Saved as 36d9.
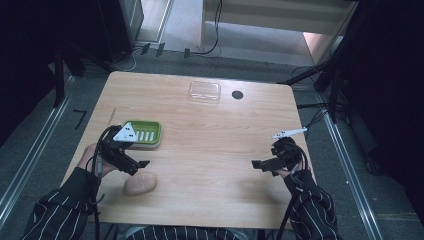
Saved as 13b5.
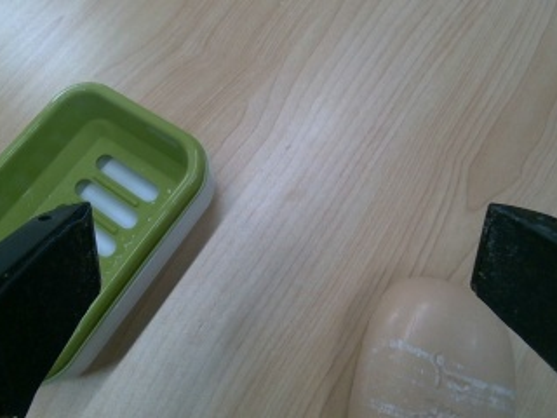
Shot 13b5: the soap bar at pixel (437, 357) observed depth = 14.8 cm.
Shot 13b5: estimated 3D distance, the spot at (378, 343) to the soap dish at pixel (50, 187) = 17.7 cm.
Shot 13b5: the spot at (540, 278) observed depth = 7.9 cm.
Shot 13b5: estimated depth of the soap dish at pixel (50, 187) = 19.1 cm.
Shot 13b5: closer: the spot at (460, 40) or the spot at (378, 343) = The spot at (378, 343).
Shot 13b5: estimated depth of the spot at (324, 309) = 18.1 cm.
